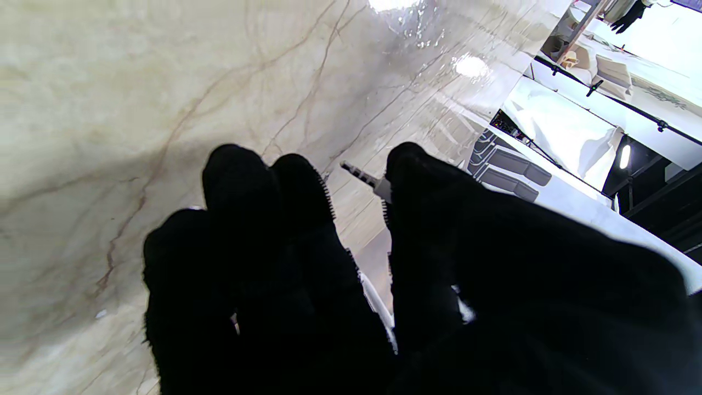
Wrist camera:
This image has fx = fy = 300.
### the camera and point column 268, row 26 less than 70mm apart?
No

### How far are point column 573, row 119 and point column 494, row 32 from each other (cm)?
Looks like 448.8cm.

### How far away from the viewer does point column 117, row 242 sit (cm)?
13.2cm or so.

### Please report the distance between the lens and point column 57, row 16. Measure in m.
Somewhere near 0.074m.

